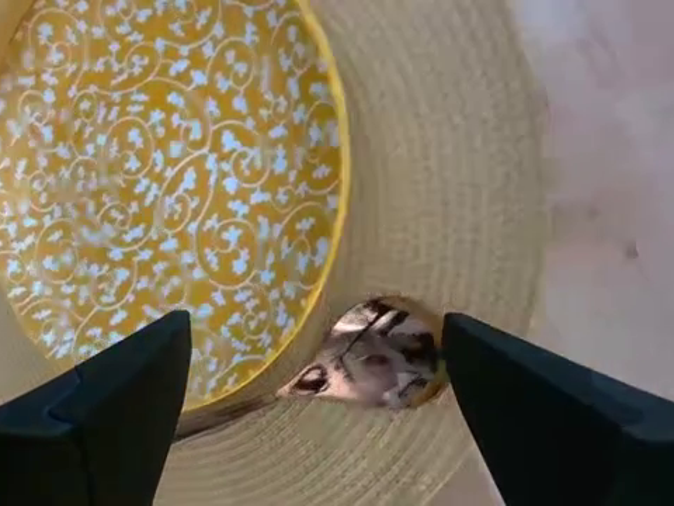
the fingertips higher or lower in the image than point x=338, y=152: Lower.
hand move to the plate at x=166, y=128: Left: 64 millimeters, up: 36 millimeters and forward: 126 millimeters.
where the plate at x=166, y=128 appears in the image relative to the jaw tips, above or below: Above.
